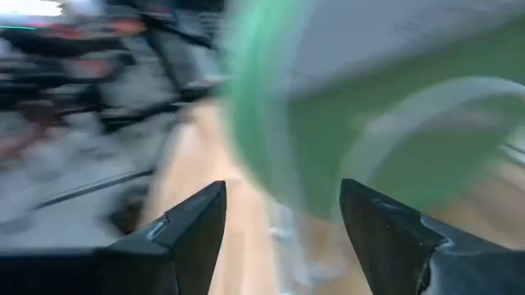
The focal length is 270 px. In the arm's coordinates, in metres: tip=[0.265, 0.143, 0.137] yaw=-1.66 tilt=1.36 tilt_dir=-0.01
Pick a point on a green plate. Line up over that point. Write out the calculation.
Green plate: at (344, 123)
Where the gripper would land: below the image
Offset right in the image ≈ 0.035 m
Offset up in the image ≈ 0.048 m
Image right, in the arm's axes = (cos(yaw), sin(yaw)) = (cos(-1.66), sin(-1.66)) = (-0.089, -0.996)
Image up, in the arm's axes = (-sin(yaw), cos(yaw)) = (0.996, -0.089)
Move = offset right × image right + offset up × image up = 0.035 × (-0.089, -0.996) + 0.048 × (0.996, -0.089) = (0.045, -0.039) m
Goal = tip + move = (0.265, 0.143) + (0.045, -0.039) = (0.310, 0.104) m
Distance to move = √(0.045² + (-0.039)²) = 0.060 m
Lined up before the move (within 0.02 m)? 0.060 ≥ 0.02, so no
